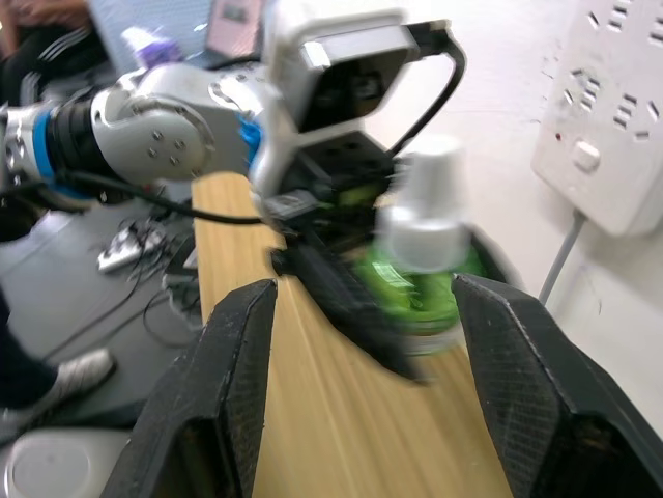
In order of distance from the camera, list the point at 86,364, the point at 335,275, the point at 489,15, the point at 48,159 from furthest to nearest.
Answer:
the point at 86,364 → the point at 489,15 → the point at 48,159 → the point at 335,275

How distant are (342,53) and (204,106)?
0.11m

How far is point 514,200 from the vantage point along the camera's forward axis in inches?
13.45

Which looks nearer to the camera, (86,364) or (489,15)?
(489,15)

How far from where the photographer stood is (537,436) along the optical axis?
0.211 ft

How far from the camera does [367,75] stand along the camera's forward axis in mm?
148

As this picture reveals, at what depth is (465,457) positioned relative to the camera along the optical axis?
1.020 feet

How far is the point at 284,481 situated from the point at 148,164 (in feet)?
0.82

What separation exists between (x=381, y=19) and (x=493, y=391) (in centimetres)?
12.4

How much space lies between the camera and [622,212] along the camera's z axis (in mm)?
222

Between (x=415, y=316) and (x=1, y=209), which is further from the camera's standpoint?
(x=1, y=209)

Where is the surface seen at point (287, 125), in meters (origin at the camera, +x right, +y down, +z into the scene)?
(-0.019, -0.051, 0.168)

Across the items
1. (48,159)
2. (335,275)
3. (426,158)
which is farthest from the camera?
(48,159)

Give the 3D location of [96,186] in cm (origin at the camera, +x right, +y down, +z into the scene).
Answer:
(-14.2, -3.7, 24.2)

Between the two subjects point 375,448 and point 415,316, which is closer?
point 415,316

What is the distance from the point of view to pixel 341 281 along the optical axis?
144mm

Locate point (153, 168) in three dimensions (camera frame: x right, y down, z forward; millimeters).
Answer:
(-106, -47, 240)

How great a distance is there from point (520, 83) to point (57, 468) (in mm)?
474

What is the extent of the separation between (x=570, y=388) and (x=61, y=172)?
275 millimetres

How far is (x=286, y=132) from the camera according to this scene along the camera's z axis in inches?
6.72

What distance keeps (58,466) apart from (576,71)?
465mm

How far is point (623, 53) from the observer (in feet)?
0.64

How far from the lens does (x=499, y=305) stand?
0.258ft
